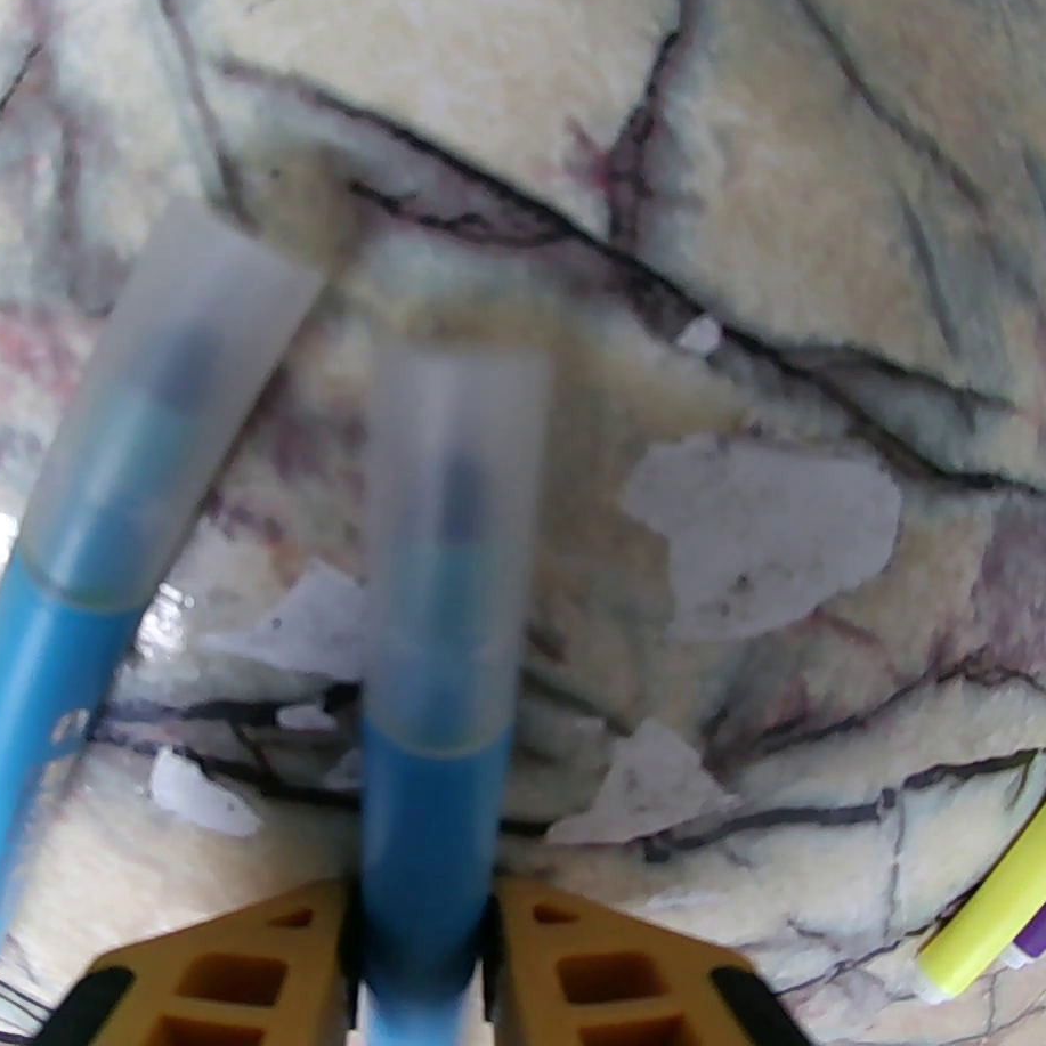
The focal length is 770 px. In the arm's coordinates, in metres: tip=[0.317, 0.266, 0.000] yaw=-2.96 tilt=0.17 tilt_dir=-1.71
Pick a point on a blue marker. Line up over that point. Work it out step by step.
Blue marker: pixel (430, 779)
Spot straight below the gripper: (444, 850)
Error right in the image ≈ -0.002 m
Error up in the image ≈ 0.023 m
Image right, in the arm's axes = (cos(yaw), sin(yaw)) = (cos(-2.96), sin(-2.96)) = (-0.984, -0.181)
Image up, in the arm's axes = (-sin(yaw), cos(yaw)) = (0.181, -0.984)
Move = error right × image right + error up × image up = -0.002 × (-0.984, -0.181) + 0.023 × (0.181, -0.984) = (0.006, -0.022) m
Goal = tip + move = (0.317, 0.266) + (0.006, -0.022) = (0.323, 0.244) m
Length of the move = √(0.006² + (-0.022)²) = 0.023 m
Lined up already (within 0.02 m)? 0.023 ≥ 0.02, so no
